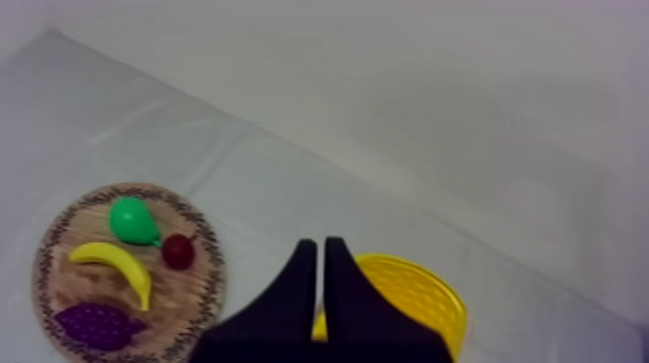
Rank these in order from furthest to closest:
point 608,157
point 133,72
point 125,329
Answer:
point 133,72 > point 608,157 > point 125,329

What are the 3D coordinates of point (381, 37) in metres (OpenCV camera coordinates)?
(0.068, -0.212, 0.515)

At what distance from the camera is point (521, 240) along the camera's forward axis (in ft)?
2.033

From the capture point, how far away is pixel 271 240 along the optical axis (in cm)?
55.9

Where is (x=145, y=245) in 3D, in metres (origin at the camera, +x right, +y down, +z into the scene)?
(-0.279, 0.093, 0.497)

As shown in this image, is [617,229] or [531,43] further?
[617,229]

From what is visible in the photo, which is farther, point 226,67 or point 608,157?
point 226,67

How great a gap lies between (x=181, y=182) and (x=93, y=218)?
160 mm

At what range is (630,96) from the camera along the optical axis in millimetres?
407

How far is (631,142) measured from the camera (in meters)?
0.442

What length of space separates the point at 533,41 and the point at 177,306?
0.604 meters

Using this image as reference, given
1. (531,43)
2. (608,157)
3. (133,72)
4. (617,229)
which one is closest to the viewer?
(531,43)

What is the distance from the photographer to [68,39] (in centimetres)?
72.0

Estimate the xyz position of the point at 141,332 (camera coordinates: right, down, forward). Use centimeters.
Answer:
(-25.8, 20.0, 42.4)

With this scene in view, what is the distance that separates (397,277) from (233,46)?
46.6cm

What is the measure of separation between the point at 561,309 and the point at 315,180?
53.6cm

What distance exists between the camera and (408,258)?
1.954 ft

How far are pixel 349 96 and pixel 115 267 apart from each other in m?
0.443

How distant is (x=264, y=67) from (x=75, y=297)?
1.567ft

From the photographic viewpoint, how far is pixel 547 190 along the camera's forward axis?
54.7 centimetres

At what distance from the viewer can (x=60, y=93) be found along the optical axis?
618 mm

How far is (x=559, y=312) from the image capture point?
59.5 cm
